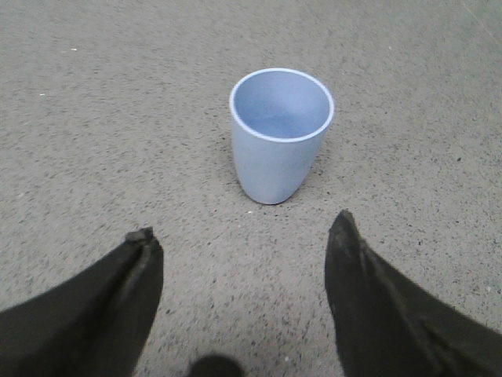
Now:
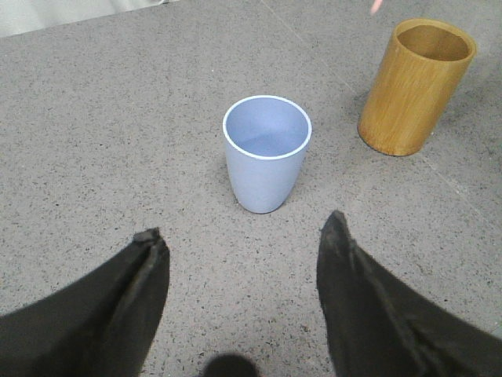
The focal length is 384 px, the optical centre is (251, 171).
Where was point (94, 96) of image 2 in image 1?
[268, 47]
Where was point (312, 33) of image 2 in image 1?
out of view
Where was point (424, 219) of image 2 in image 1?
out of view
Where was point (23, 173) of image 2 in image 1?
[196, 103]
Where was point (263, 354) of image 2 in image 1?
hidden
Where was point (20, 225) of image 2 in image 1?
[188, 148]
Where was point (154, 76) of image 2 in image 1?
[328, 40]
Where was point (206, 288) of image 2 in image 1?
hidden
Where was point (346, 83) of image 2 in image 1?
out of view
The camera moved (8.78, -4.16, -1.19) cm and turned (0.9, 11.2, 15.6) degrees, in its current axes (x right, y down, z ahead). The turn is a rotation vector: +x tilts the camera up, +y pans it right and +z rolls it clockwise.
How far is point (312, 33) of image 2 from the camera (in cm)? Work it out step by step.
Match in image 1: out of view, so can't triangulate
Estimated depth ≈ 62.2 cm
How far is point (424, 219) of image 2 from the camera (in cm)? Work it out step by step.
Match in image 1: out of view, so can't triangulate
Estimated depth ≈ 40.6 cm
